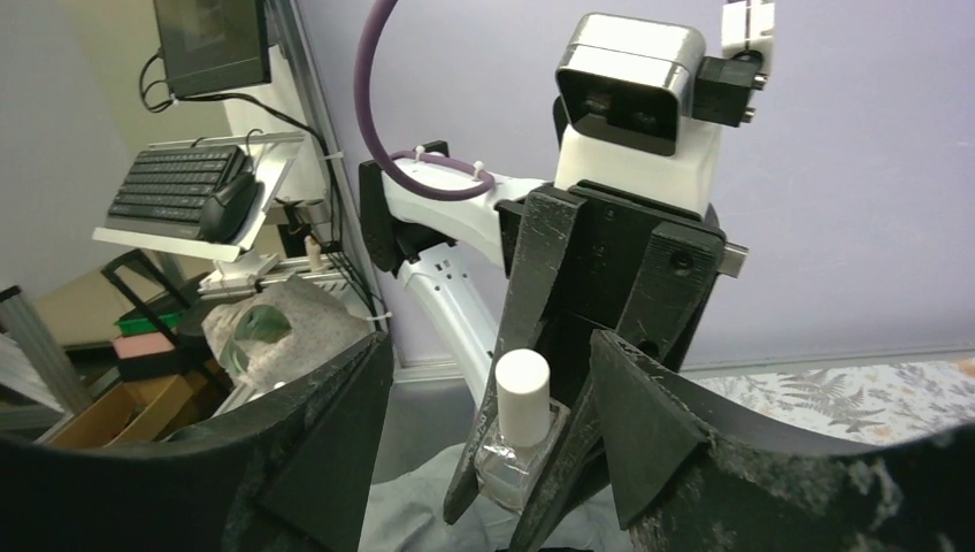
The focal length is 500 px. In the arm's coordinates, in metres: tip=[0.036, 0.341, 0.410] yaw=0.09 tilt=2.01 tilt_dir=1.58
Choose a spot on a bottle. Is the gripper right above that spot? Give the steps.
Bottle: at (516, 447)
Spot straight below the gripper: (507, 433)
Gap right in the picture ≈ 0.003 m
Gap up in the picture ≈ -0.005 m
Picture right, in the arm's axes = (cos(yaw), sin(yaw)) = (cos(0.09), sin(0.09)) = (0.996, 0.090)
Picture up, in the arm's axes = (-sin(yaw), cos(yaw)) = (-0.090, 0.996)
Move = gap right × picture right + gap up × picture up = 0.003 × (0.996, 0.090) + (-0.005) × (-0.090, 0.996) = (0.003, -0.005) m
New position = tip + move = (0.036, 0.341) + (0.003, -0.005) = (0.039, 0.336) m
Distance to move = √(0.003² + (-0.005)²) = 0.006 m
Lined up (within 0.02 m)? 0.006 < 0.02, so yes
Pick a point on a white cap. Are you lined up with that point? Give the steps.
White cap: at (519, 370)
Spot straight below the gripper: (507, 433)
Gap right in the picture ≈ 0.008 m
Gap up in the picture ≈ -0.010 m, ignoring height (the point only appears above the landing spot because of the viewpoint)
Picture right, in the arm's axes = (cos(yaw), sin(yaw)) = (cos(0.09), sin(0.09)) = (0.996, 0.090)
Picture up, in the arm's axes = (-sin(yaw), cos(yaw)) = (-0.090, 0.996)
Move = gap right × picture right + gap up × picture up = 0.008 × (0.996, 0.090) + (-0.010) × (-0.090, 0.996) = (0.009, -0.009) m
New position = tip + move = (0.036, 0.341) + (0.009, -0.009) = (0.045, 0.332) m
Distance to move = √(0.009² + (-0.009)²) = 0.013 m
Lined up (within 0.02 m)? 0.013 < 0.02, so yes
